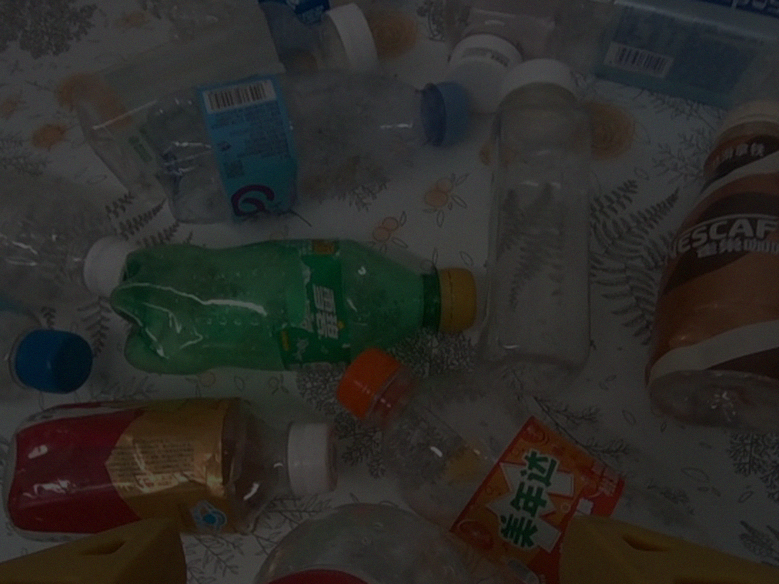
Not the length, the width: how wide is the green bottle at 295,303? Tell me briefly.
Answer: I'd estimate 56 mm.
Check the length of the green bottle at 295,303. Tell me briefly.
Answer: 160 mm, roughly.
